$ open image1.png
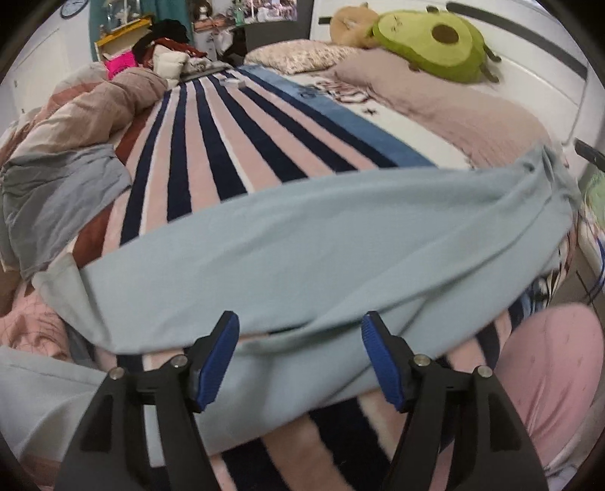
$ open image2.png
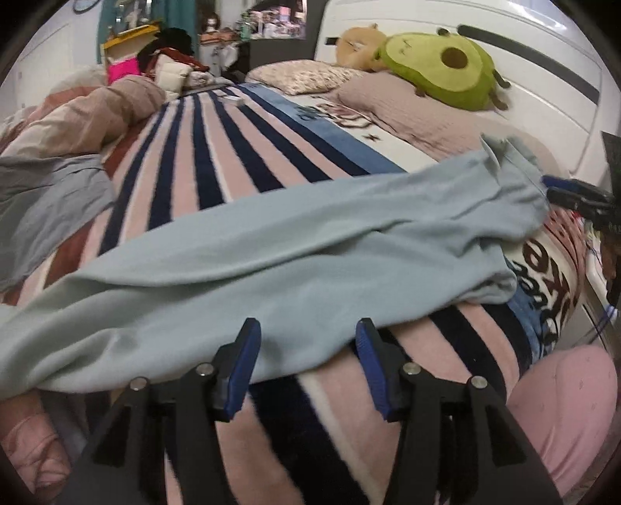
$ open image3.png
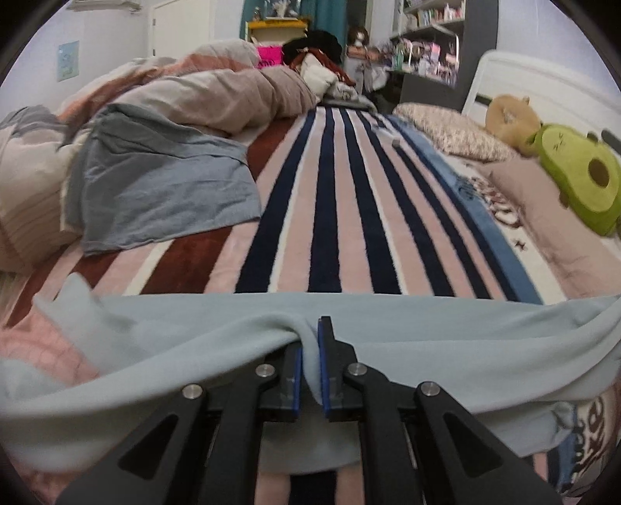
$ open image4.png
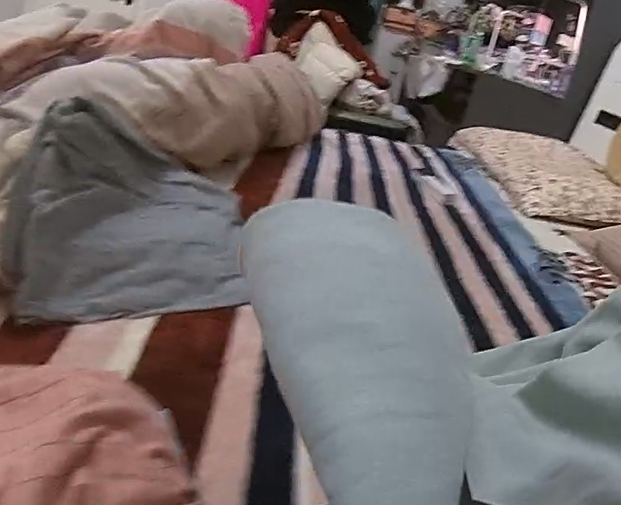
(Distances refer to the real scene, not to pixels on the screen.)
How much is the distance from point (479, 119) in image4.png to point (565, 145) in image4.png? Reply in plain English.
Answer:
The segment joining point (479, 119) in image4.png and point (565, 145) in image4.png has a length of 29.8 centimetres.
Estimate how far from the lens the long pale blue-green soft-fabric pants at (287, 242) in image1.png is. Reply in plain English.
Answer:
The camera sees the long pale blue-green soft-fabric pants at (287, 242) in image1.png at a depth of 20.4 centimetres.
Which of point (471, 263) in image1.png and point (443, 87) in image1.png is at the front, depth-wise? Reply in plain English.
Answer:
Between point (471, 263) in image1.png and point (443, 87) in image1.png, the one that comes first in depth is point (471, 263) in image1.png.
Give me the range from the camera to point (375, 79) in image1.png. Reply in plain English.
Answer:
Point (375, 79) in image1.png sits 44.0 centimetres from the camera.
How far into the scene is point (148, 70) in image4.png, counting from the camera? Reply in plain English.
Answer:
Point (148, 70) in image4.png lies at roughly 64.3 centimetres from the camera.
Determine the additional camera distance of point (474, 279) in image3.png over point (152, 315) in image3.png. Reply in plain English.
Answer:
Depth-wise, point (474, 279) in image3.png exceeds point (152, 315) in image3.png by 7.3 centimetres.
